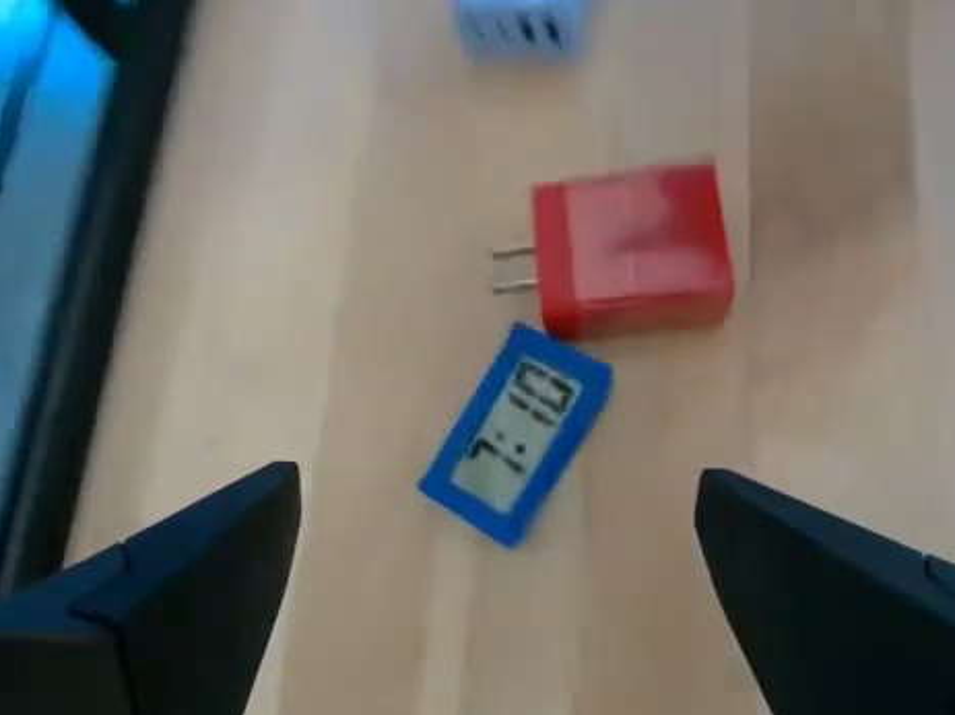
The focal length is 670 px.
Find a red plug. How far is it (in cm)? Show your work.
Pixel: (630, 246)
Edges: (536, 260), (727, 241)
Apparent size = √((727 − 536)² + (260 − 241)²) = 192 px
Physical size ≈ 5.4 cm
Distance from the camera = focal length × physical size ÷ apparent size = 670 × 5.4 ÷ 192 = 18.8 cm
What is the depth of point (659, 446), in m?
0.202
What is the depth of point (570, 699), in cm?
19.0
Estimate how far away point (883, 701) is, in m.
0.068
